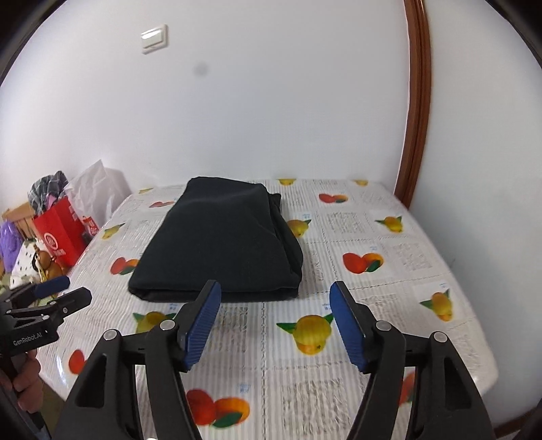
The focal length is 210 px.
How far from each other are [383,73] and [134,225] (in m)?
0.828

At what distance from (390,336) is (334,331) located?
222 mm

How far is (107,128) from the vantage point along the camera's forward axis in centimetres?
46.0

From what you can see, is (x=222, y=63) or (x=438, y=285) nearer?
(x=438, y=285)

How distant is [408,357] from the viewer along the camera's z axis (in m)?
0.061

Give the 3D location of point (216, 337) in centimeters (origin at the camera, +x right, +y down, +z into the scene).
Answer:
(-7.8, 14.7, 25.7)

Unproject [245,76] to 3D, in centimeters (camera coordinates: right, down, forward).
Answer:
(-7.3, -40.9, 43.9)

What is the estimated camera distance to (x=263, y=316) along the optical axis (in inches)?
11.28

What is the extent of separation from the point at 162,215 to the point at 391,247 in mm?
555

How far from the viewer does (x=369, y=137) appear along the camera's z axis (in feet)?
1.847

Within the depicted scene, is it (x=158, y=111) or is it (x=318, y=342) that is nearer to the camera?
(x=318, y=342)

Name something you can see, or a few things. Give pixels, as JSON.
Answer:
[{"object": "light switch", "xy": [154, 39]}]

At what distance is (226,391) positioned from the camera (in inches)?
7.70

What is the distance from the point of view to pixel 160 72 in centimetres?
39.2

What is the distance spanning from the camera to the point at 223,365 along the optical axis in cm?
22.5

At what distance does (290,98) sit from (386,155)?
14.48 inches

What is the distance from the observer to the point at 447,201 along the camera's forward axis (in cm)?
45.1

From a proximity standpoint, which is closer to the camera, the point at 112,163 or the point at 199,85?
the point at 199,85
